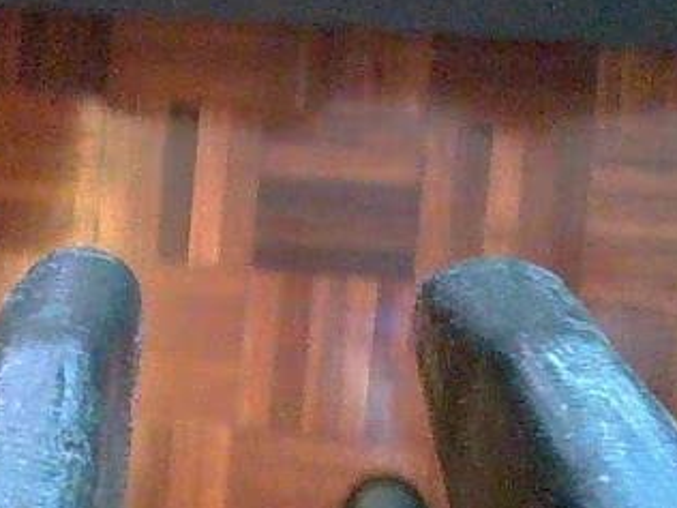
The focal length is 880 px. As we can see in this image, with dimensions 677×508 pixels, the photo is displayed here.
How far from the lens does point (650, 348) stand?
27.13 inches

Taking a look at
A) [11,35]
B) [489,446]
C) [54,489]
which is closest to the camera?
[54,489]

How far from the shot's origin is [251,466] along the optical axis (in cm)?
67.3

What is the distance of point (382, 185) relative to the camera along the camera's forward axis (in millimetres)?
678

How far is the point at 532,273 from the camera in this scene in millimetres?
94

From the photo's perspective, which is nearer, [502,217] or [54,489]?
[54,489]

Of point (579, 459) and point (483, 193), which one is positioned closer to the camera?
point (579, 459)

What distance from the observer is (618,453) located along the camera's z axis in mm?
67

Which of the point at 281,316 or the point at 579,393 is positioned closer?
the point at 579,393

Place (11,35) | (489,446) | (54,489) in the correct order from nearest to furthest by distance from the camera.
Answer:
(54,489), (489,446), (11,35)

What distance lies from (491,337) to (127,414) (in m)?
0.036

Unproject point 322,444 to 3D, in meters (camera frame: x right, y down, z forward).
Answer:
(-0.014, 0.148, 0.677)

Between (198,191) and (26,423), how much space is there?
2.026ft

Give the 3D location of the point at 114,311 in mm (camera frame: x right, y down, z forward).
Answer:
(-22, 6, 83)

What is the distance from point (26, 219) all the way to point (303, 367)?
24.7 centimetres

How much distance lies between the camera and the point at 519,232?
68.3 cm

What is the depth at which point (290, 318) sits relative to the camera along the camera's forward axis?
676 mm

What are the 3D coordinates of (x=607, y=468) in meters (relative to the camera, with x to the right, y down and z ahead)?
(0.019, 0.015, 0.066)

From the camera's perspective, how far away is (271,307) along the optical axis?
67.5cm

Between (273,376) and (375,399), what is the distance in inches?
3.19

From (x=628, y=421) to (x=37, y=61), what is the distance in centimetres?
66.2

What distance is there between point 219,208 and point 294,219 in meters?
0.059

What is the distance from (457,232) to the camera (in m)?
0.681
